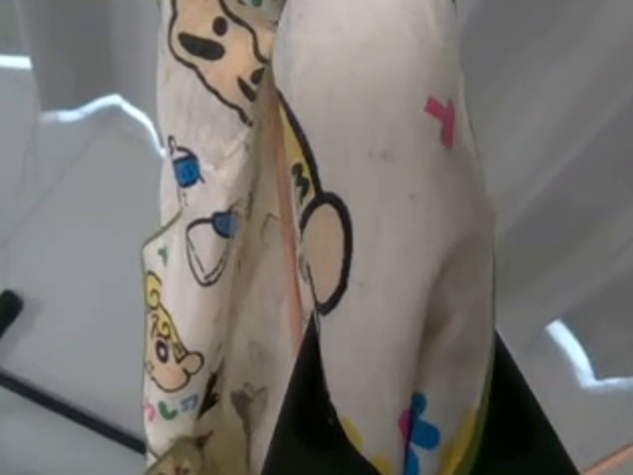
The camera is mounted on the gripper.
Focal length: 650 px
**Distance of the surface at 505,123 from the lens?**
871 millimetres.

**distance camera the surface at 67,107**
1262 millimetres.

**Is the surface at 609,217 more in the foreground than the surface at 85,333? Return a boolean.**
True

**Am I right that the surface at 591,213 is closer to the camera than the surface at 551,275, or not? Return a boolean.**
True

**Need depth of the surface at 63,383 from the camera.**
1044 millimetres.

